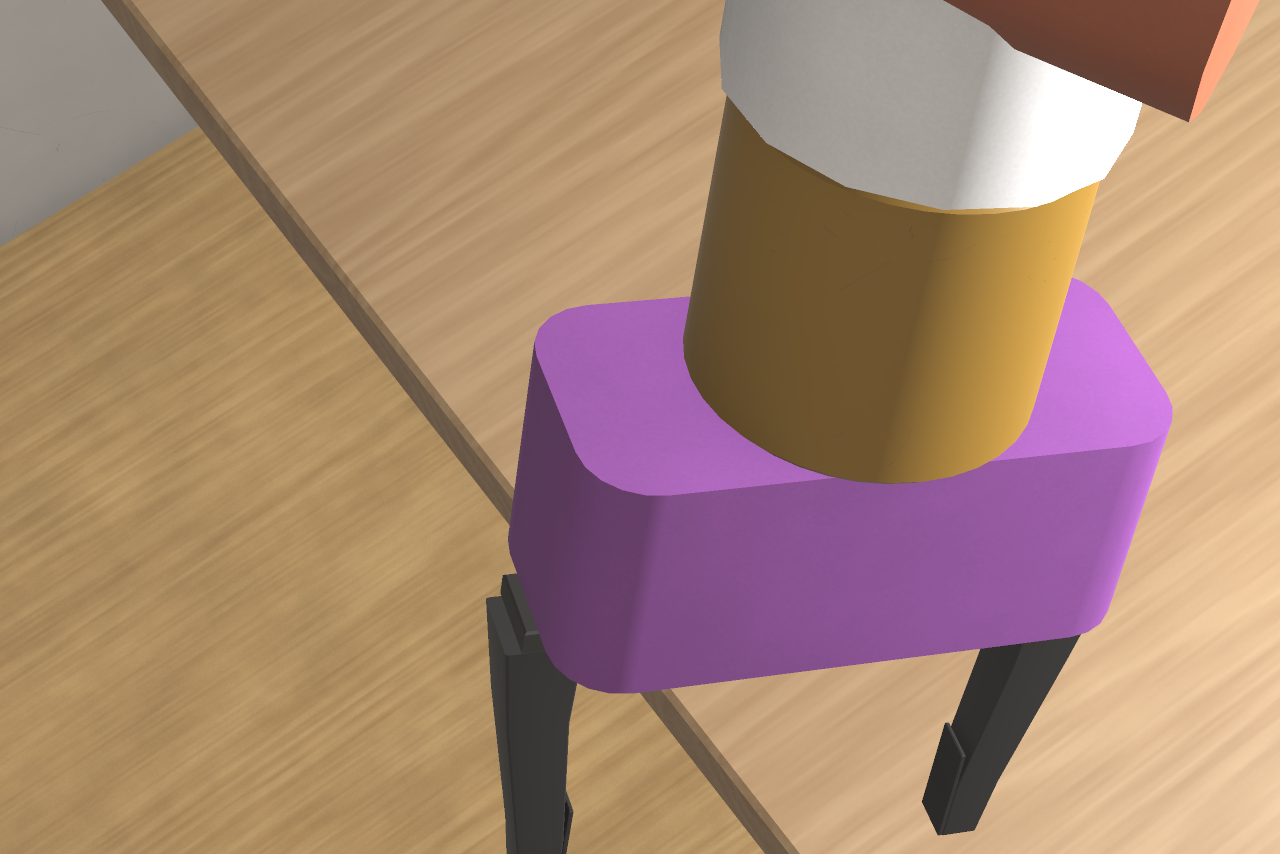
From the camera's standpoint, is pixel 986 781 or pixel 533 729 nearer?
pixel 533 729

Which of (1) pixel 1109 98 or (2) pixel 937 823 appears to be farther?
(2) pixel 937 823

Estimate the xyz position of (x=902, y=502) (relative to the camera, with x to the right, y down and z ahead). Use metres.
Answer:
(0.049, 0.014, 0.507)

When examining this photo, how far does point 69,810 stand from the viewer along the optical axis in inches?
58.71

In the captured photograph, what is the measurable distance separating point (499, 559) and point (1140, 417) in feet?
3.437

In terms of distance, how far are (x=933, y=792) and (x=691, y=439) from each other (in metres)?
0.154

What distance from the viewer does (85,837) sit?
1.485m

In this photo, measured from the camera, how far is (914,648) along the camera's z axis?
21.13 inches

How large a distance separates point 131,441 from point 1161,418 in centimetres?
113.0

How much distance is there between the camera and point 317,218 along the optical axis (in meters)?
0.835

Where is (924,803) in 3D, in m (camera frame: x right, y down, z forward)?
(0.065, 0.086, 0.625)

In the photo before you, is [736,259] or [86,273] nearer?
[736,259]

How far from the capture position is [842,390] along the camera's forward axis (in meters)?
0.481

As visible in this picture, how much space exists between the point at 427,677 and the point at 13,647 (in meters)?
0.232

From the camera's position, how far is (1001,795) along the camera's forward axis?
29.89 inches

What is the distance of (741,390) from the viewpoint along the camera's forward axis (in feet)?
1.619

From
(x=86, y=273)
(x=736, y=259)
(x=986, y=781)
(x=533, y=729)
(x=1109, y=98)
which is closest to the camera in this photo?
(x=1109, y=98)

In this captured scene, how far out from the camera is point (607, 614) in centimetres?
50.7

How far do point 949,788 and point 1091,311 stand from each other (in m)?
0.124

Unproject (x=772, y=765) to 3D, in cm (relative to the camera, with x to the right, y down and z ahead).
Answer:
(3.7, 9.4, 76.3)

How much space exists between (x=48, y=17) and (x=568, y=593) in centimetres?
105.8

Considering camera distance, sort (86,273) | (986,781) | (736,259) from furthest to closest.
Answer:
(86,273) > (986,781) > (736,259)

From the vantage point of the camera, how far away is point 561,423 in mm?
501
